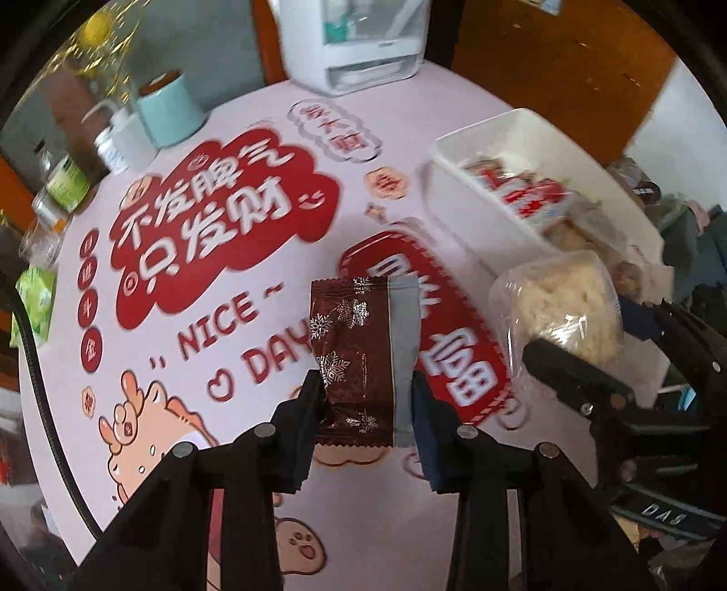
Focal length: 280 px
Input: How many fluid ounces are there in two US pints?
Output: 32 fluid ounces
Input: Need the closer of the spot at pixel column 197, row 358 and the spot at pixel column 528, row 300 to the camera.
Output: spot at pixel column 528, row 300
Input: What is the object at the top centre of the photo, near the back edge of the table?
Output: It is a white container with translucent, drawer-like compartments.
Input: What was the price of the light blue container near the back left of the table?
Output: The price of the light blue container cannot be determined from the photo.
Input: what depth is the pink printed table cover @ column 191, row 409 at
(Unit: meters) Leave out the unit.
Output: 0.215
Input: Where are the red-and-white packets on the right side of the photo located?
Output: The red-and-white packets are inside the white open-topped bin.
